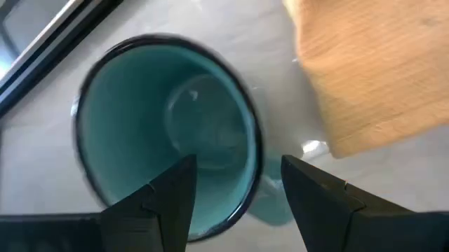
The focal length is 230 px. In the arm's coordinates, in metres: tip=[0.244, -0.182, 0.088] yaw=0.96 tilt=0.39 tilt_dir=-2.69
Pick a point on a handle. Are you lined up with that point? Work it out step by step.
Handle: at (272, 207)
Spot straight below the gripper: (247, 162)
Error right in the picture ≈ 0.003 m
Error up in the picture ≈ -0.074 m
Picture right, in the arm's axes = (cos(yaw), sin(yaw)) = (cos(0.96), sin(0.96)) = (0.574, 0.819)
Picture up, in the arm's axes = (-sin(yaw), cos(yaw)) = (-0.819, 0.574)
Move = error right · picture right + error up · picture up = 0.003 · (0.574, 0.819) + (-0.074) · (-0.819, 0.574) = (0.062, -0.040) m
Goal = tip + move = (0.244, -0.182) + (0.062, -0.040) = (0.306, -0.222) m
Distance to move = √(0.062² + (-0.040)²) = 0.074 m
Lined up (within 0.02 m)? 0.074 ≥ 0.02, so no
